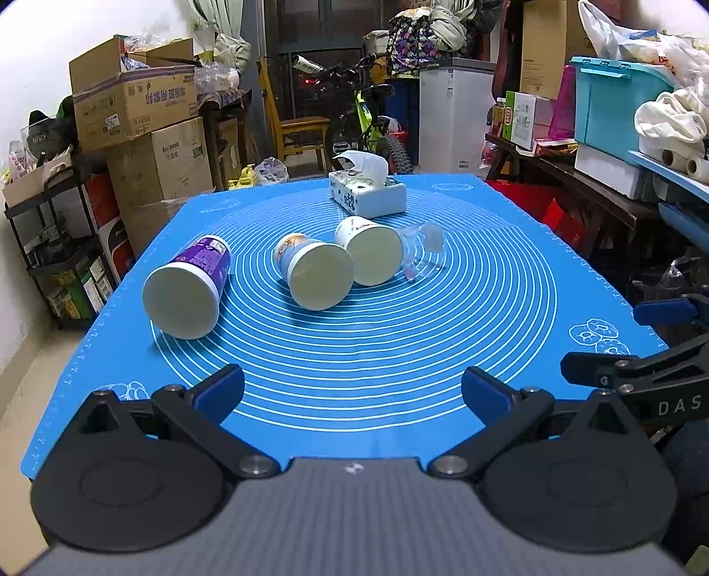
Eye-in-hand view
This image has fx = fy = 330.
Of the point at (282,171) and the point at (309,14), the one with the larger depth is the point at (309,14).
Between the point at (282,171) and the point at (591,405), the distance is 2032 mm.
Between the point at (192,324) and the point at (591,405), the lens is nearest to the point at (591,405).
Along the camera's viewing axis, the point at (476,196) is 612 mm out.
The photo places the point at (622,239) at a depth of 726 mm.
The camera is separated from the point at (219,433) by 70 mm.
